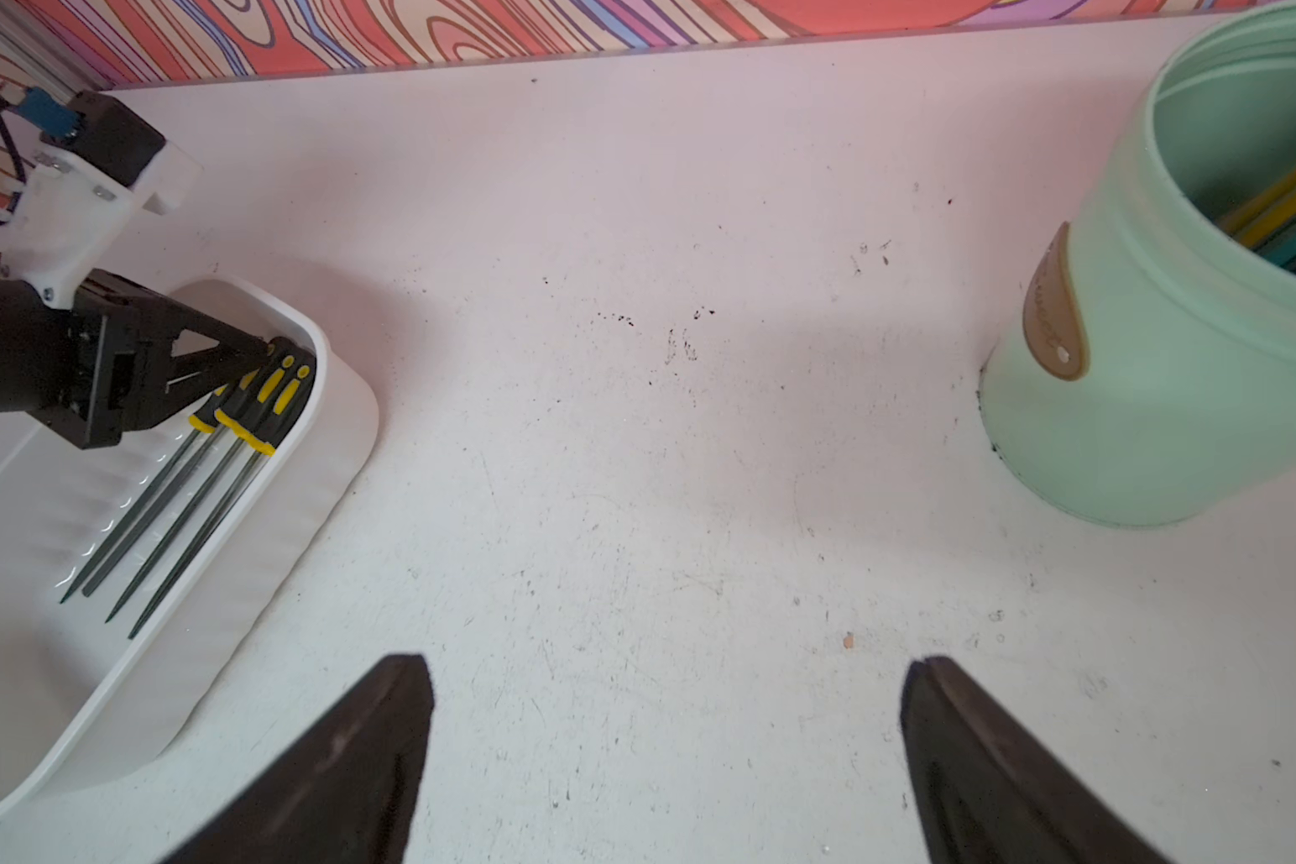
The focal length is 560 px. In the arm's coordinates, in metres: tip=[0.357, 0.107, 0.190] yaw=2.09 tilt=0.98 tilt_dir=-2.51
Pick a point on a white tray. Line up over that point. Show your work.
White tray: at (34, 703)
Where the gripper would land: (750, 702)
Error right in the picture: about -0.388 m
Error up in the picture: about -0.003 m
Picture right, in the arm's axes = (cos(yaw), sin(yaw)) = (cos(2.09), sin(2.09)) = (-0.496, 0.868)
Picture up, in the arm's axes = (-sin(yaw), cos(yaw)) = (-0.868, -0.496)
Move = error right * picture right + error up * picture up = -0.388 * (-0.496, 0.868) + (-0.003) * (-0.868, -0.496) = (0.195, -0.335) m
Goal = tip + move = (0.357, 0.107) + (0.195, -0.335) = (0.552, -0.228) m
Distance to move = sqrt(0.195^2 + (-0.335)^2) = 0.388 m
Lined up already (within 0.02 m)? 0.388 >= 0.02, so no
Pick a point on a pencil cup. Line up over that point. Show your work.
Pencil cup: at (1182, 371)
Where the gripper would land: (750, 702)
Error right in the picture: about 0.136 m
Error up in the picture: about 0.078 m
Picture right, in the arm's axes = (cos(yaw), sin(yaw)) = (cos(2.09), sin(2.09)) = (-0.496, 0.868)
Picture up, in the arm's axes = (-sin(yaw), cos(yaw)) = (-0.868, -0.496)
Move = error right * picture right + error up * picture up = 0.136 * (-0.496, 0.868) + 0.078 * (-0.868, -0.496) = (-0.135, 0.079) m
Goal = tip + move = (0.357, 0.107) + (-0.135, 0.079) = (0.222, 0.186) m
Distance to move = sqrt((-0.135)^2 + 0.079^2) = 0.156 m
Lined up already (within 0.02 m)? 0.156 >= 0.02, so no
